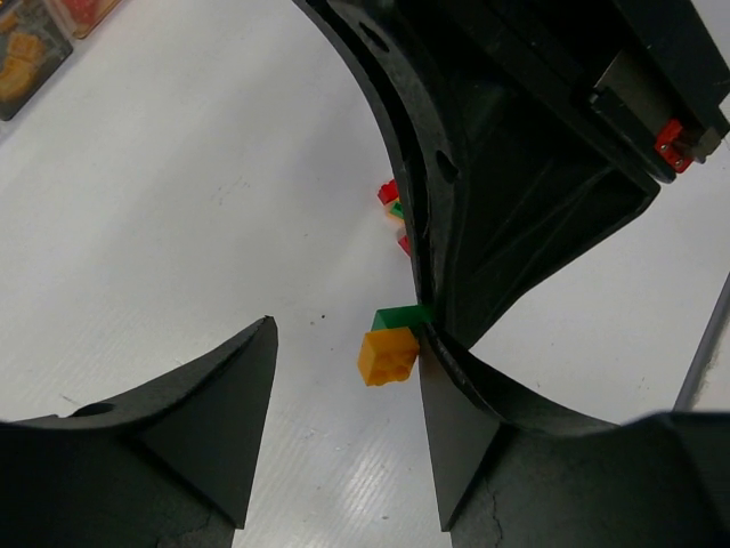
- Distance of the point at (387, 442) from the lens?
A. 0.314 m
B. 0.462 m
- A.
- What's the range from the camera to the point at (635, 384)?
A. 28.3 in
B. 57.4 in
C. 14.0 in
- C.
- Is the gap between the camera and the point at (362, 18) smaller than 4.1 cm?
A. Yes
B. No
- B.
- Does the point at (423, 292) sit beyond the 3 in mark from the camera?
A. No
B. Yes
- B.
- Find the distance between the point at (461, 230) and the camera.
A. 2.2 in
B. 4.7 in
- B.
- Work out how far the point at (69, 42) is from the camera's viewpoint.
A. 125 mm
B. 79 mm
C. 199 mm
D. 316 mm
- D.
